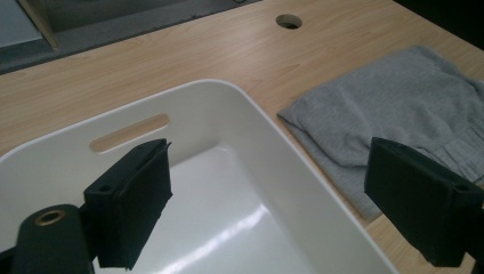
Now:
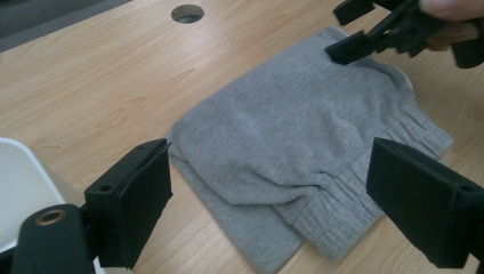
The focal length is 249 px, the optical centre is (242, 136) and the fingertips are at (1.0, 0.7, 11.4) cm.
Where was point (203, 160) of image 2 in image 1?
[320, 129]
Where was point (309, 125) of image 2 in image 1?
[404, 115]
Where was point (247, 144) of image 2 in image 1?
[356, 121]
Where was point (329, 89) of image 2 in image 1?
[421, 91]
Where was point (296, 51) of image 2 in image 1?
[393, 60]
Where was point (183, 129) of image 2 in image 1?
[302, 105]
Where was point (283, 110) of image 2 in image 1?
[381, 102]
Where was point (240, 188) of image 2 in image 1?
[348, 153]
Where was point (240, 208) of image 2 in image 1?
[346, 168]
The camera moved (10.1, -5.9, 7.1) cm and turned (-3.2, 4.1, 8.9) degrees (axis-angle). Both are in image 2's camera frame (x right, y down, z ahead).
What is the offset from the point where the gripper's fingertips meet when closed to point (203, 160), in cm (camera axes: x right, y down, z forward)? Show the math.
Same point in image 1: (320, 129)
Lens distortion: small
Corrected for the turn = (320, 129) rotated by (3.2, -4.1, -8.9) degrees = (298, 105)
Shift in x = 298 - 203 = 95 px
Pixels from centre = 298 - 242 = 56 px
Depth = (focal length * move right - pixels from centre * move ahead) / shift = (249 * 10.1 - 56 * 7.1) / 95 = (2514.9 - 397.6) / 95 = 2117.3 / 95 = 22.3 cm
Right of the camera = (x - centre x) * depth / focal length = (203 - 242) * 22.3 / 249 = -3.5 cm
Down from the camera = (y - centre y) * depth / focal length = (160 - 136) * 22.3 / 249 = 2.1 cm
From the fingertips = (right, down, depth) - fingertips = (-3.5, 2.1, 22.3) - (1.0, 0.7, 11.4) = (-4.5, 1.4, 10.9) cm
If I closed now, would that point be between the fingertips? no
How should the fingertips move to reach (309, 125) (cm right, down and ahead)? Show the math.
Same point in image 1: (404, 115)
Lens distortion: small
Corrected for the turn = (404, 115) rotated by (3.2, -4.1, -8.9) degrees = (375, 79)
Shift in x = 375 - 309 = 66 px
Pixels from centre = 375 - 242 = 133 px
Depth = (focal length * move right - pixels from centre * move ahead) / shift = (249 * 10.1 - 133 * 7.1) / 66 = (2514.9 - 944.3) / 66 = 1570.6 / 66 = 23.8 cm
Right of the camera = (x - centre x) * depth / focal length = (309 - 242) * 23.8 / 249 = 6.4 cm
Down from the camera = (y - centre y) * depth / focal length = (125 - 136) * 23.8 / 249 = -1.1 cm
From the fingertips = (right, down, depth) - fingertips = (6.4, -1.1, 23.8) - (1.0, 0.7, 11.4) = (5.4, -1.8, 12.4) cm
If I closed now, would that point be between the fingertips? no
